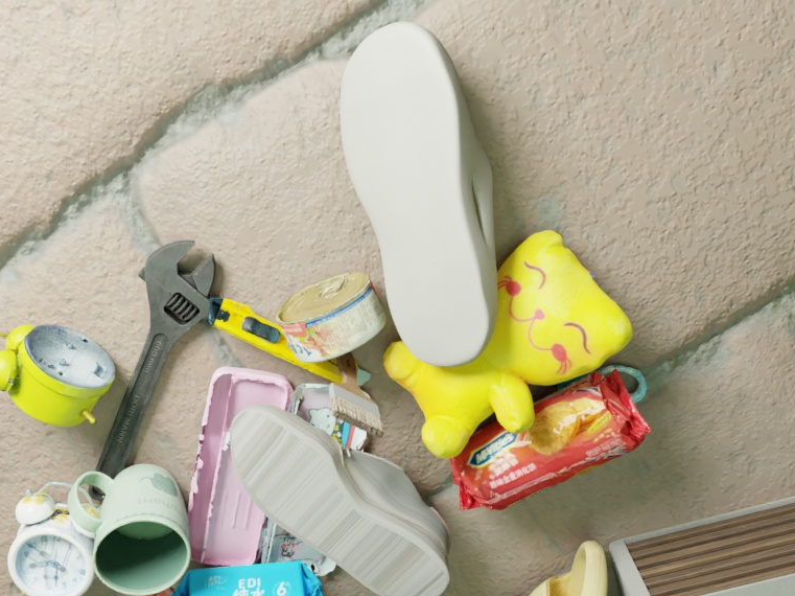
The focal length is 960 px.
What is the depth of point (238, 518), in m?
0.87
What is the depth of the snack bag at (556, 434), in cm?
84.5
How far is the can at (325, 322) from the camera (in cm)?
80.4
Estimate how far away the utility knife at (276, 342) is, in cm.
84.1
